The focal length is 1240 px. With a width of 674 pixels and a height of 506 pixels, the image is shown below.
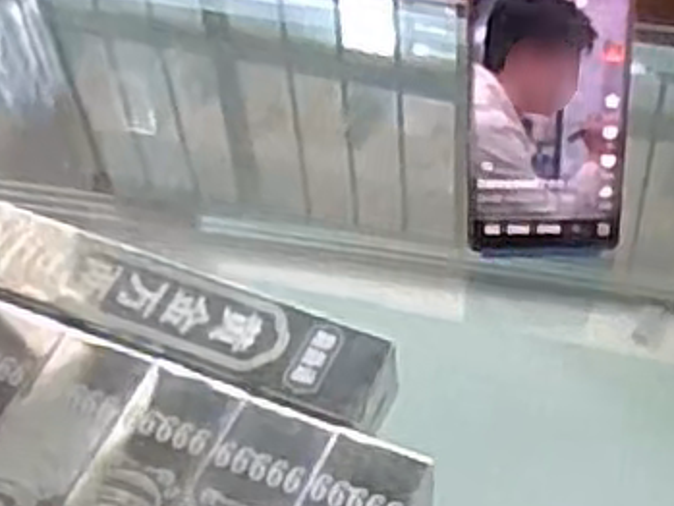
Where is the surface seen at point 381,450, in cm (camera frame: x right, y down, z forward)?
(1.8, 7.7, 49.2)

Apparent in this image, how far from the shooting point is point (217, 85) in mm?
2625

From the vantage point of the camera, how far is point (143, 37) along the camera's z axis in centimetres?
261.3

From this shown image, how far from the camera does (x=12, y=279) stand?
1.845ft

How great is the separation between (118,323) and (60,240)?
0.184 ft

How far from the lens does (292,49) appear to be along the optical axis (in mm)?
2519

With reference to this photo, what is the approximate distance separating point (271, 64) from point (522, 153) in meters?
2.028

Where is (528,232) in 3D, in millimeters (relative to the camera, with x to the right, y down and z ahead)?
(91, -9, 584)

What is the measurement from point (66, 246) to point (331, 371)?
5.40 inches

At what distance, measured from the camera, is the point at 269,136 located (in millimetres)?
2689

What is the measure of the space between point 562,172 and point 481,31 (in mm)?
77

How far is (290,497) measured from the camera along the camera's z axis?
486 mm

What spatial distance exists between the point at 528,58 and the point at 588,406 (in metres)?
0.397

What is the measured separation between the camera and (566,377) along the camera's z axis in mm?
879

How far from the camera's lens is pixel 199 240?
0.905 metres

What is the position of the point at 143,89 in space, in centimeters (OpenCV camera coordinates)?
(-39.8, -34.4, 268.9)

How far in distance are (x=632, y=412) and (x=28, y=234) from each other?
1.499ft

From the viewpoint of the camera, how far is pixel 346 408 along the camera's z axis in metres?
0.510
